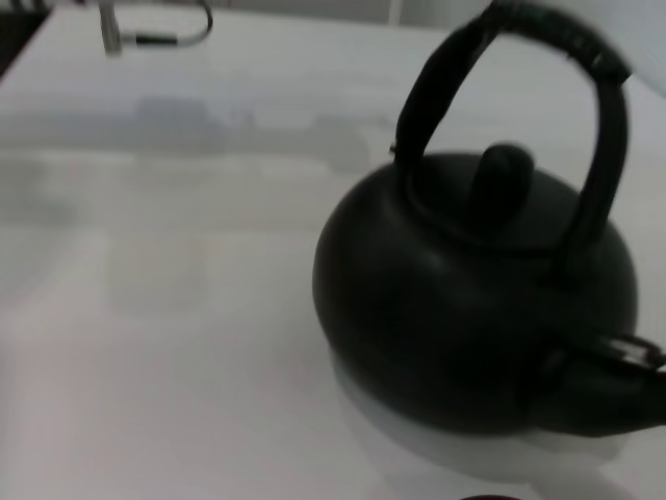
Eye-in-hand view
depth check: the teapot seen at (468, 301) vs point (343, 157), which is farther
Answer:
Point (343, 157).
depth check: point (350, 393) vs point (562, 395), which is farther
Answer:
Point (350, 393).
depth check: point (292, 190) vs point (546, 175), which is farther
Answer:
Point (292, 190).
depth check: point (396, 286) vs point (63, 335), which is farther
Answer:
Point (63, 335).
